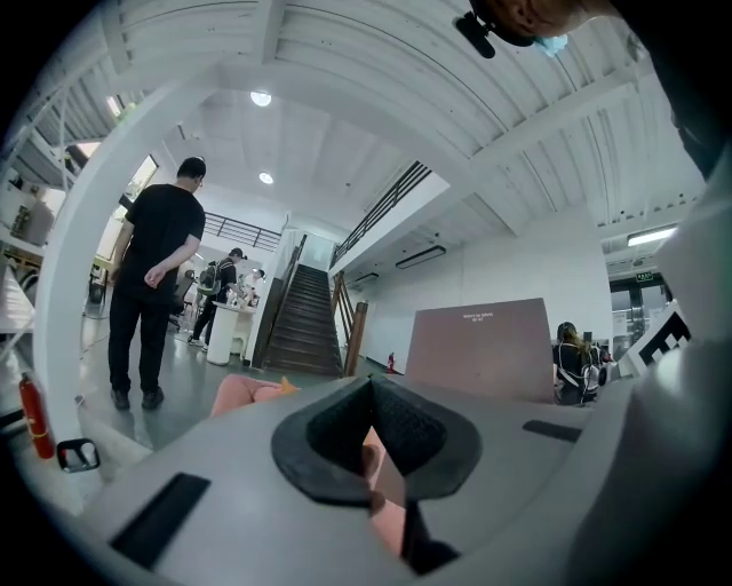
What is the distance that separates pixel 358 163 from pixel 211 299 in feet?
16.831

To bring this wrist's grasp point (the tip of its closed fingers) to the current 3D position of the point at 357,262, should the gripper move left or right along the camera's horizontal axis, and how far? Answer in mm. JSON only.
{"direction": "left", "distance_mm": 241}

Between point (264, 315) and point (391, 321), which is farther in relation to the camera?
point (391, 321)

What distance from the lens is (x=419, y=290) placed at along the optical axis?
361.0cm

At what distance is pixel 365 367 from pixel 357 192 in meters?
5.721

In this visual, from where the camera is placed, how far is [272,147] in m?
3.946

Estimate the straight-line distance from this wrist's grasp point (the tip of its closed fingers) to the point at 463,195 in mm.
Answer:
2062

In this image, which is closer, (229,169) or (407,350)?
(407,350)

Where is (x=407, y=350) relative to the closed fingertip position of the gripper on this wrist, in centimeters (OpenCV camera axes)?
(83.5, 118.3, 332.1)

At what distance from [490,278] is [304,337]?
3252 millimetres

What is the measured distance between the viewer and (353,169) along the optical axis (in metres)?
4.815

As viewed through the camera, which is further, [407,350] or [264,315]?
[407,350]

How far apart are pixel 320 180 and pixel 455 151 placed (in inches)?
216.32

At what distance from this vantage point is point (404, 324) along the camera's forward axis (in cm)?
377.0

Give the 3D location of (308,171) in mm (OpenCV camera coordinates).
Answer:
(-1944, -3983, 4898)

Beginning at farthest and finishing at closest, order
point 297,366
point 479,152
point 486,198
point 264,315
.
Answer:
point 297,366 > point 264,315 > point 486,198 > point 479,152

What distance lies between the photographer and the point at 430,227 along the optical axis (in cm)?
260.5

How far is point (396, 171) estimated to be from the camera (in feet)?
14.899

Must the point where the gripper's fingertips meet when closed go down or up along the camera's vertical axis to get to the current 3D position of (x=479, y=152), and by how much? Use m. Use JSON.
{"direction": "up", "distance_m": 1.392}

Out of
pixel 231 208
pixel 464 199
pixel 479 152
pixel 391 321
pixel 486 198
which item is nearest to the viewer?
pixel 479 152

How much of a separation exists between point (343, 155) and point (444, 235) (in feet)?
13.058

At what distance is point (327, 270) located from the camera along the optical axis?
22.613 ft

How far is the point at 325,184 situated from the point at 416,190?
481.0cm

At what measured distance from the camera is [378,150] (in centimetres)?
400.2

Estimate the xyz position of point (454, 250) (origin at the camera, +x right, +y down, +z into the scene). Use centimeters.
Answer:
(161.4, -76.1, 294.9)

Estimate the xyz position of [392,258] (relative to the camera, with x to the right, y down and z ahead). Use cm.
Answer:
(60.6, -78.0, 398.9)

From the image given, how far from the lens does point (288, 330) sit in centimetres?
303.6
